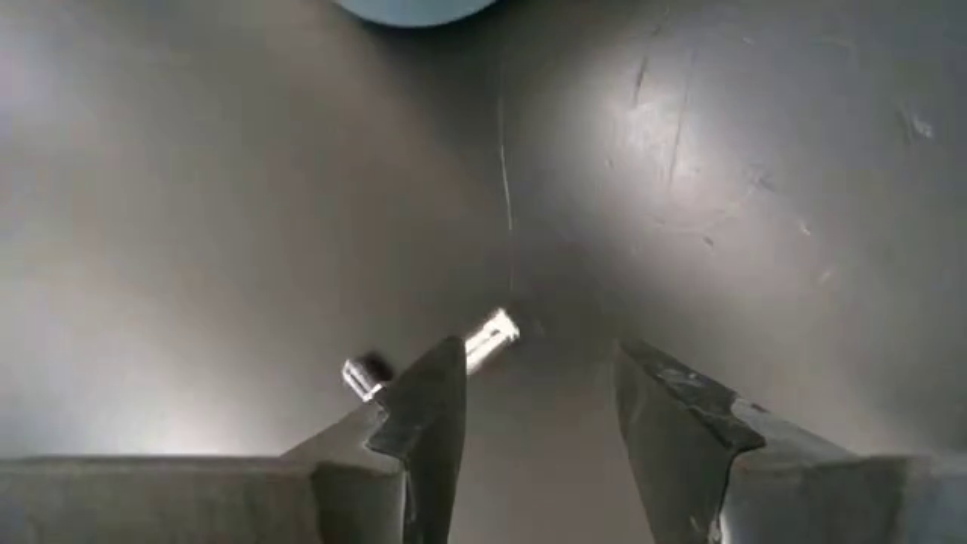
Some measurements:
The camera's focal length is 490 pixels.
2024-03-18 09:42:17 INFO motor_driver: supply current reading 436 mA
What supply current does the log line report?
The log line reports a supply current of 436 mA.

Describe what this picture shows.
Two dark gripper fingers are open over a grey, shiny surface with small silvery metallic-looking pieces near the left finger and part of a pale bluish rounded object at the top edge.

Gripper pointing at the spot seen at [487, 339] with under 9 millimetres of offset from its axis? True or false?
False.

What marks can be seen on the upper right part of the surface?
There are thin scratches and small scuffs on it.

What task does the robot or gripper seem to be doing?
Reaching to pick up small shiny items

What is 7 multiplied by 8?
7 multiplied by 8 is 56.

